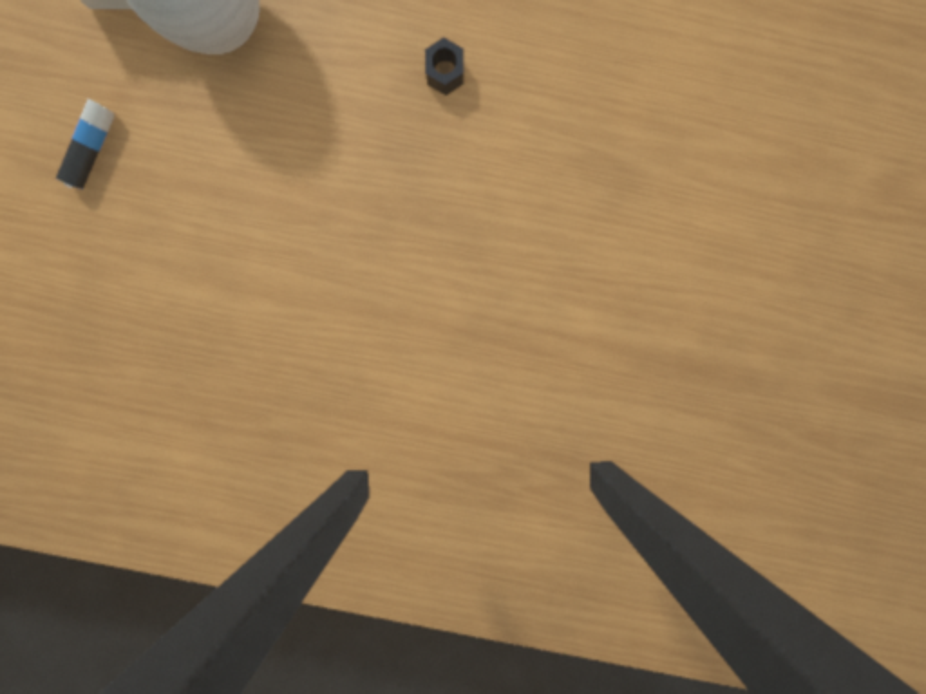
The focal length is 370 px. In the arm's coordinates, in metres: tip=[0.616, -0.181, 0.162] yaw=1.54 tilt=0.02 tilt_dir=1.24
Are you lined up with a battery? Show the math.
Battery: at (85, 145)
Where the gripper would land: (473, 424)
Offset right in the picture: about -0.191 m
Offset up in the picture: about 0.158 m
Picture right, in the arm's axes = (cos(yaw), sin(yaw)) = (cos(1.54), sin(1.54)) = (0.031, 1.000)
Picture up, in the arm's axes = (-sin(yaw), cos(yaw)) = (-1.000, 0.031)
Move = offset right * picture right + offset up * picture up = -0.191 * (0.031, 1.000) + 0.158 * (-1.000, 0.031) = (-0.164, -0.186) m
Goal = tip + move = (0.616, -0.181) + (-0.164, -0.186) = (0.452, -0.367) m
Distance to move = sqrt((-0.164)^2 + (-0.186)^2) = 0.248 m
Lined up (within 0.02 m)? 0.248 >= 0.02, so no
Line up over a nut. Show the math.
Nut: at (438, 56)
Where the gripper would land: (473, 424)
Offset right in the picture: about -0.009 m
Offset up in the picture: about 0.194 m
Picture right, in the arm's axes = (cos(yaw), sin(yaw)) = (cos(1.54), sin(1.54)) = (0.031, 1.000)
Picture up, in the arm's axes = (-sin(yaw), cos(yaw)) = (-1.000, 0.031)
Move = offset right * picture right + offset up * picture up = -0.009 * (0.031, 1.000) + 0.194 * (-1.000, 0.031) = (-0.194, -0.003) m
Goal = tip + move = (0.616, -0.181) + (-0.194, -0.003) = (0.422, -0.184) m
Distance to move = sqrt((-0.194)^2 + (-0.003)^2) = 0.194 m
Lined up to begin with (within 0.02 m)? 0.194 >= 0.02, so no
